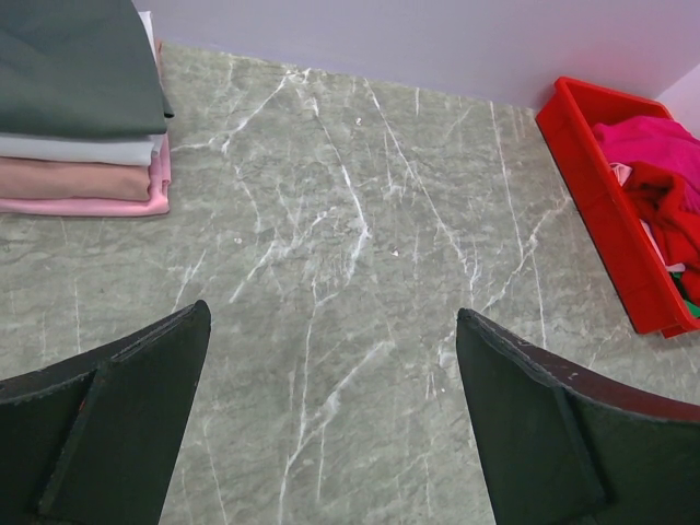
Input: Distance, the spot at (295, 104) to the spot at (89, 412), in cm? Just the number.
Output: 52
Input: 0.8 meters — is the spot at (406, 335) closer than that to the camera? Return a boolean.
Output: true
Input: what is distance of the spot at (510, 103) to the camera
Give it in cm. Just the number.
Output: 74
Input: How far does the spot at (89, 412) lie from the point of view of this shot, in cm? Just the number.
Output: 8
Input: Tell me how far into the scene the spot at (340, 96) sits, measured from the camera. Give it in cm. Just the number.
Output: 58
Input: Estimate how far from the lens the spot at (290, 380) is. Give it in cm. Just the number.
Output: 38
